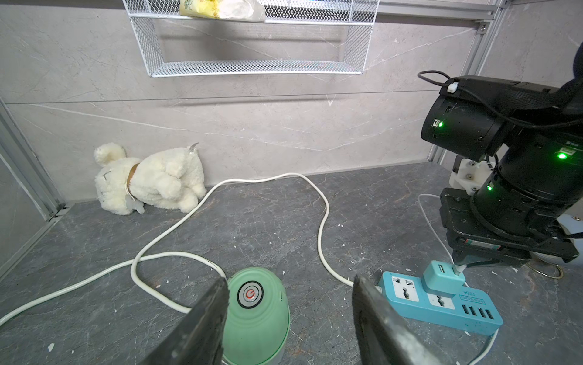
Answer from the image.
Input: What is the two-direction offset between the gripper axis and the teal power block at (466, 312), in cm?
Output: Move 26.3 cm right and 22.3 cm down.
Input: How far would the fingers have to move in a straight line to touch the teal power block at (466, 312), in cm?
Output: My estimate: 36.6 cm.
